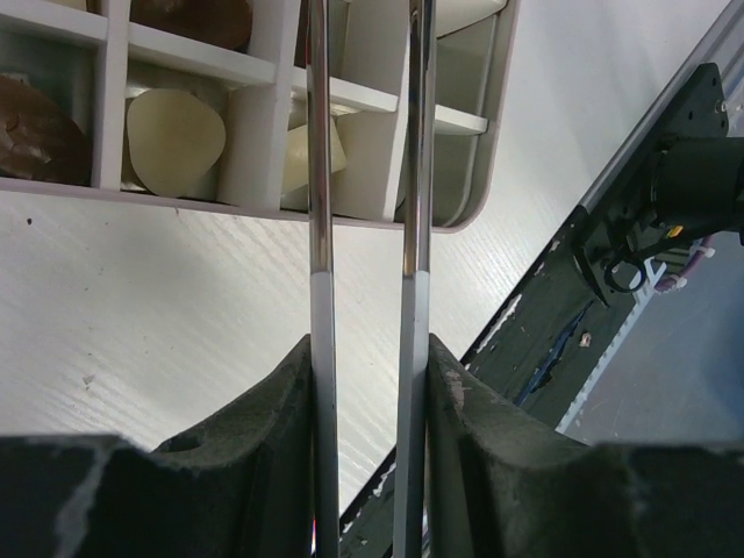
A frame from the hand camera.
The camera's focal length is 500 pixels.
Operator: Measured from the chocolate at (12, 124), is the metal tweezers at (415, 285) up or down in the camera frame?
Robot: Down.
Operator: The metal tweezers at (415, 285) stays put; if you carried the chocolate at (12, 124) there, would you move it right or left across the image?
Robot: Right.
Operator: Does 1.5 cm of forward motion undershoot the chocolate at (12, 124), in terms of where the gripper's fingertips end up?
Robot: Yes.
